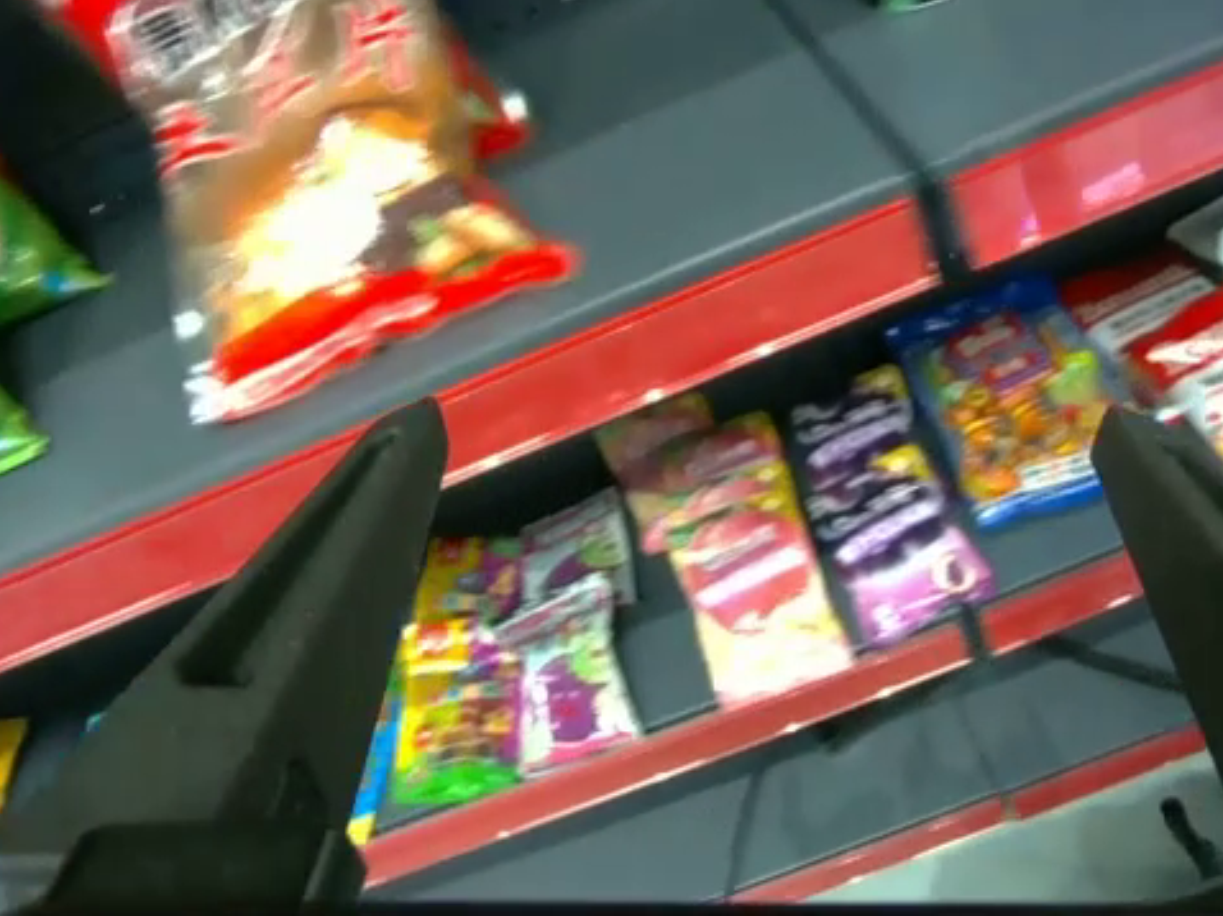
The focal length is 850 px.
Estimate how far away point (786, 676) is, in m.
0.686
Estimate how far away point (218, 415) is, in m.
0.395
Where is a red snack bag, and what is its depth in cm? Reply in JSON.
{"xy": [331, 175], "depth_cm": 36.5}
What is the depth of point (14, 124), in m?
0.523
